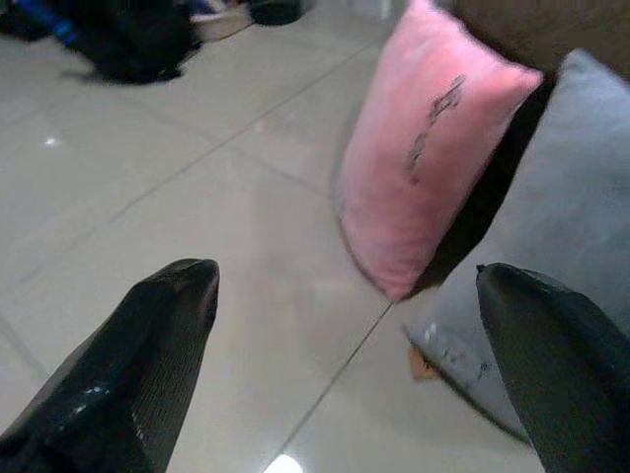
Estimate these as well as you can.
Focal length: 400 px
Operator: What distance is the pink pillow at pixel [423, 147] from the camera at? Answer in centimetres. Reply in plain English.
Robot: The camera is 47.6cm from the pink pillow at pixel [423, 147].
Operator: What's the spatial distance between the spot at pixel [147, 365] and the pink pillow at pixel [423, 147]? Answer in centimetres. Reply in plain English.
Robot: Just about 45.9cm.
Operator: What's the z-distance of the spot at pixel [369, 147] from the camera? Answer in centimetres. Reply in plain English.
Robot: It's about 55.7cm away.
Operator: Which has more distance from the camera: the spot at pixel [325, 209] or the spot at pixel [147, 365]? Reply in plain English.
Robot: The farther one is the spot at pixel [325, 209].
